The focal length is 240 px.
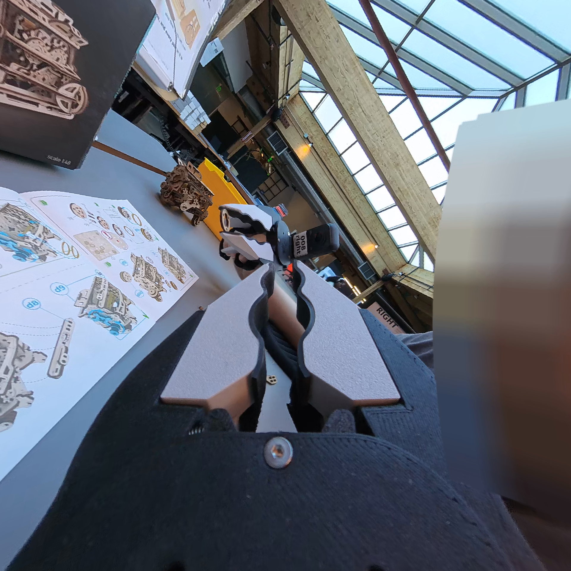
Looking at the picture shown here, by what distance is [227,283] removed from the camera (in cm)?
45.9

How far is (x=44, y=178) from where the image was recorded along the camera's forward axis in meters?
0.22

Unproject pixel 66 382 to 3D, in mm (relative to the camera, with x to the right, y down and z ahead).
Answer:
(-123, 54, 134)

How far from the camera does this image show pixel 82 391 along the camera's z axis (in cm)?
13.8

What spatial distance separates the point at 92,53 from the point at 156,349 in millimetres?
269

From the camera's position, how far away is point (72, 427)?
0.410ft

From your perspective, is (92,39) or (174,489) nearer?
(174,489)

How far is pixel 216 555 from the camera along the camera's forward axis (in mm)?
38

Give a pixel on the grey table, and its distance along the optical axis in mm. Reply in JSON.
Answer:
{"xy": [129, 173], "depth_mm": 400}

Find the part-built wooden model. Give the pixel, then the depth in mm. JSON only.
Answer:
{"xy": [187, 193], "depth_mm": 437}

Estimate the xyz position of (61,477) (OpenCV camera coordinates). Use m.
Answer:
(-0.103, 0.088, 0.110)

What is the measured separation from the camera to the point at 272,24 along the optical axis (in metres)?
4.36

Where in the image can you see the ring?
(225, 217)

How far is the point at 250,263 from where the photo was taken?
0.36 m

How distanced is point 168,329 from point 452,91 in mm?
7087

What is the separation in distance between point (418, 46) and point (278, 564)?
6.79 m

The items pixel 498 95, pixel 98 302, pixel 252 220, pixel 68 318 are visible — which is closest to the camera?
pixel 68 318

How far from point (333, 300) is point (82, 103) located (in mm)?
288

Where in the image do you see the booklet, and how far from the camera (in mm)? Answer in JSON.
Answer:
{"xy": [92, 262], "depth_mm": 205}

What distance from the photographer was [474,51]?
13.594 feet

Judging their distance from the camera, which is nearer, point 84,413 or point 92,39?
point 84,413
